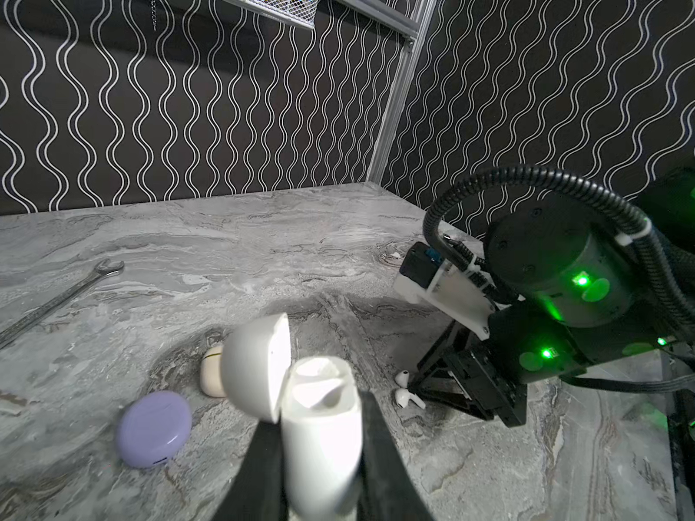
> Which is the more faraway one, the spot at pixel (x=38, y=359) or the spot at pixel (x=60, y=138)?
(A) the spot at pixel (x=38, y=359)
(B) the spot at pixel (x=60, y=138)
(B) the spot at pixel (x=60, y=138)
> please estimate depth for the spot at pixel (x=257, y=469)
(A) 0.064 meters
(B) 0.031 meters
(A) 0.064 meters
> Give me the direct distance from the spot at pixel (x=257, y=469) to the spot at pixel (x=278, y=41).
(A) 0.432 meters
(B) 0.681 meters
(B) 0.681 meters
> What distance separates the spot at pixel (x=101, y=207) from the spot at pixel (x=38, y=359)?
(A) 0.282 meters
(B) 0.105 meters
(C) 0.172 meters
(A) 0.282 meters
> Is the spot at pixel (x=656, y=103) less than 0.2 meters out from the lens?
(A) Yes
(B) No
(B) No
> Give the depth of the spot at pixel (x=278, y=41) relative to the camera.
(A) 0.098 meters
(B) 0.556 meters
(C) 0.175 meters
(D) 0.312 meters
(B) 0.556 meters
